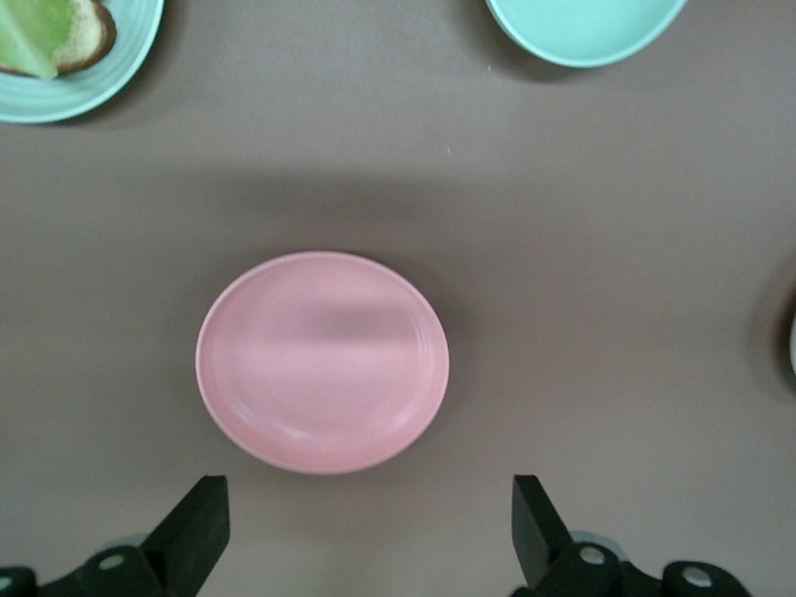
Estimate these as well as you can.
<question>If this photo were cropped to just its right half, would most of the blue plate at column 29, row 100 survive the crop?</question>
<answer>No.</answer>
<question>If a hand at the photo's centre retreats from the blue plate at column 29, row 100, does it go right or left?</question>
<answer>Right.</answer>
